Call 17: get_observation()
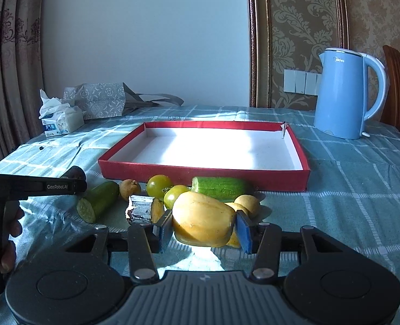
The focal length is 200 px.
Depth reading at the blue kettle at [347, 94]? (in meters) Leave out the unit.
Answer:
0.390
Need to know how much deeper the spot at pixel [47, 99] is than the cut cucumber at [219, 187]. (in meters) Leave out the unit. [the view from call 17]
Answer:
0.281
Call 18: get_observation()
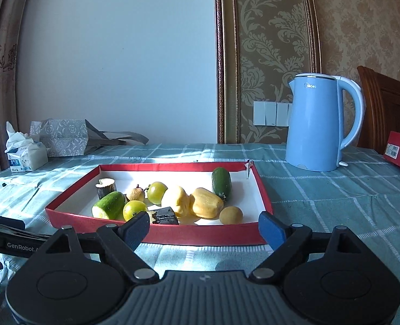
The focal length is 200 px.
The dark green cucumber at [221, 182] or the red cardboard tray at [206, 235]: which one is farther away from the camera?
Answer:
dark green cucumber
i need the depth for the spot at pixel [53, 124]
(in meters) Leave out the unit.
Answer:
0.559
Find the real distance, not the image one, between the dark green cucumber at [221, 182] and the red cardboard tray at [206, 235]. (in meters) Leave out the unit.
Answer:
0.116
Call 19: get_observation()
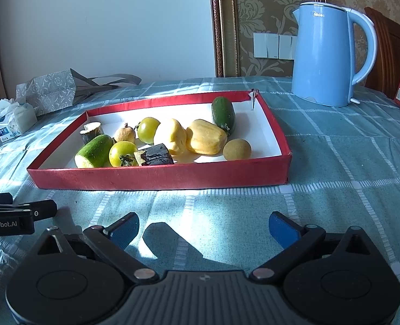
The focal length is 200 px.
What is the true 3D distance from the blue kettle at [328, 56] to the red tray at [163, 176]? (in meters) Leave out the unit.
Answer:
0.402
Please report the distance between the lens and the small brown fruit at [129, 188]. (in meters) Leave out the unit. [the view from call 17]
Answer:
0.249
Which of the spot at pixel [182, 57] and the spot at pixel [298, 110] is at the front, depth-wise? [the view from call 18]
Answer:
spot at pixel [298, 110]
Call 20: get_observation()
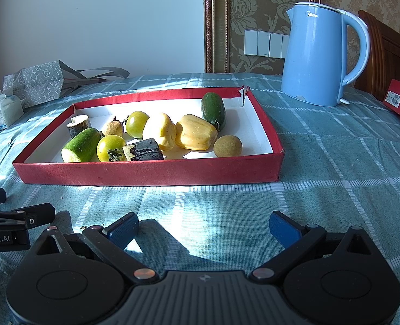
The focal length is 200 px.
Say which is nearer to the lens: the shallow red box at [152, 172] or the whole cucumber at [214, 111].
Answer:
shallow red box
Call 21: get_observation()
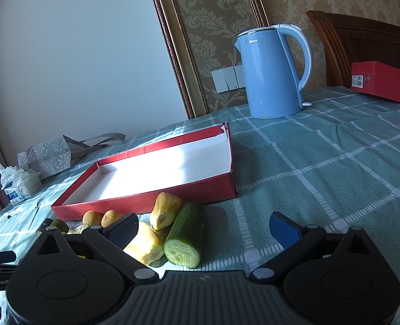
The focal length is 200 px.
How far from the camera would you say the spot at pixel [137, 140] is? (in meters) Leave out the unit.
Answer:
0.650
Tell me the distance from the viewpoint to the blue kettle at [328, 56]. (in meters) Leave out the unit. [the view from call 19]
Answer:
0.316
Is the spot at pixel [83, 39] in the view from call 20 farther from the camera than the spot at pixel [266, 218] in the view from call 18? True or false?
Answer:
True
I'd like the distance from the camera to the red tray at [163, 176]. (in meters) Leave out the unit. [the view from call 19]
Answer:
0.181
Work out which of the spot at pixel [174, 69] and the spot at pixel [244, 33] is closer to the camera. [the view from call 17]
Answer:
spot at pixel [244, 33]
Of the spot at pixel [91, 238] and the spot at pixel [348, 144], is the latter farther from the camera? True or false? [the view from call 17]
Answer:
True
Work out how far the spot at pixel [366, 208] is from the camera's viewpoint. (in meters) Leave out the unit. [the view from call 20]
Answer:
0.152
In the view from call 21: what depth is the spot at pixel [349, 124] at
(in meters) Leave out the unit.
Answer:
0.307
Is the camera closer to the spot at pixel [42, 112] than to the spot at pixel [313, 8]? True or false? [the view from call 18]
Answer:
False
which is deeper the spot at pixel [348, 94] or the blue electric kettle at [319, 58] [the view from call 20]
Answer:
spot at pixel [348, 94]
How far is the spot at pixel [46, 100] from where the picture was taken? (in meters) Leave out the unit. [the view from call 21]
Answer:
0.781
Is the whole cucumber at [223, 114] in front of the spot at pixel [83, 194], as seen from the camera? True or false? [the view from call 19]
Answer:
False
